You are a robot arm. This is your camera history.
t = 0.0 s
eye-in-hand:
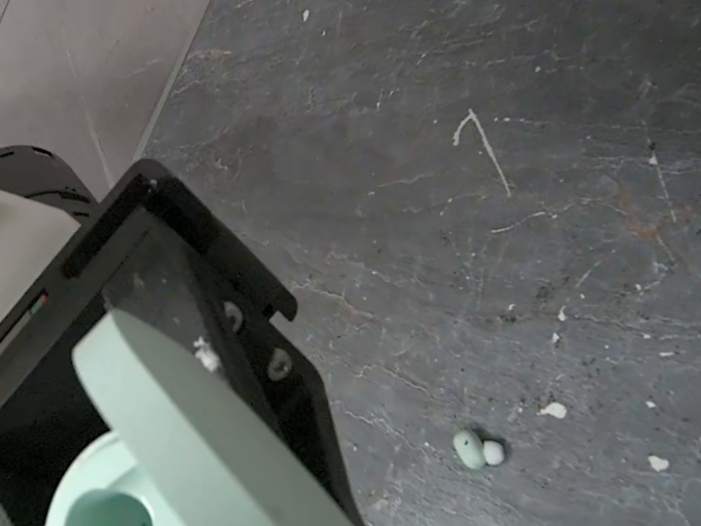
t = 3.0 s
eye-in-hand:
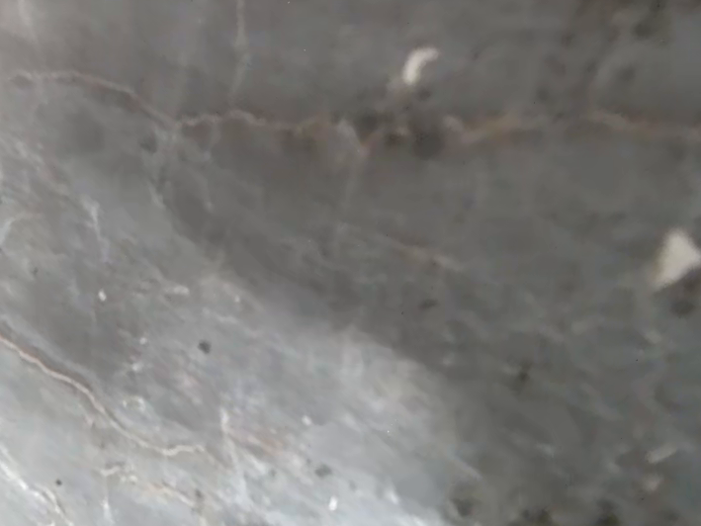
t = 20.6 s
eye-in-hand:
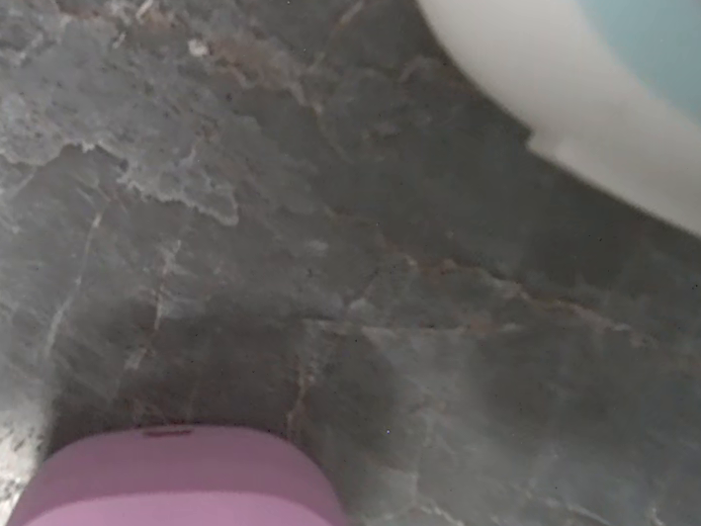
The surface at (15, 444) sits 11.1 cm from the camera.
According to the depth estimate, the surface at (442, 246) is 11.9 cm from the camera.
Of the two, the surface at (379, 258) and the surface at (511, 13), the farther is the surface at (379, 258).
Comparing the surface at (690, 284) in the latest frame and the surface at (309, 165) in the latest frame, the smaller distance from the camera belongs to the surface at (309, 165) in the latest frame.
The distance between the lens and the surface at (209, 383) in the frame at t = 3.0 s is 9.9 cm.
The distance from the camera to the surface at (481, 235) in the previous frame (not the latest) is 8.0 cm.
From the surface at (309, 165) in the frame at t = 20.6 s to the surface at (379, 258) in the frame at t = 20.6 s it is 1.9 cm.
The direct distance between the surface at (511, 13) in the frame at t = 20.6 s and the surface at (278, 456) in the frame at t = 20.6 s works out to 6.8 cm.
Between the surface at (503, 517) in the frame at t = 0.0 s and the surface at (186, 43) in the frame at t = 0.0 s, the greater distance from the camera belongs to the surface at (186, 43) in the frame at t = 0.0 s.
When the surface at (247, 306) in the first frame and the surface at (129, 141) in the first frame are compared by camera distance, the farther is the surface at (129, 141) in the first frame.
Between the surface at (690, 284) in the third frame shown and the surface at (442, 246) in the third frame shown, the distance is 4.2 cm.
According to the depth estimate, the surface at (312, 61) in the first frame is 60.0 cm from the camera.
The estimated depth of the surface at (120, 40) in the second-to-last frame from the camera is 8.1 cm.
